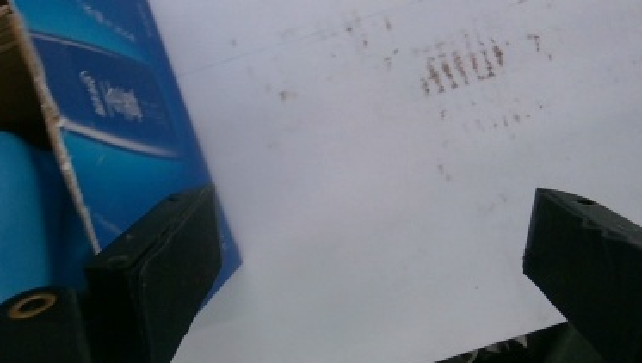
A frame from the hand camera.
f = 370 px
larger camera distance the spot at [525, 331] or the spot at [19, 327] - The spot at [525, 331].
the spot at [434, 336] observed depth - 0.32 meters.
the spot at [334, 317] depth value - 0.32 meters.
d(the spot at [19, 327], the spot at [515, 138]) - 0.33 meters.
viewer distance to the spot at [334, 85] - 0.31 meters.
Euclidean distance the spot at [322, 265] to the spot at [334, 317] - 0.05 meters.
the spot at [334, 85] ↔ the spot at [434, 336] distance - 0.23 meters.
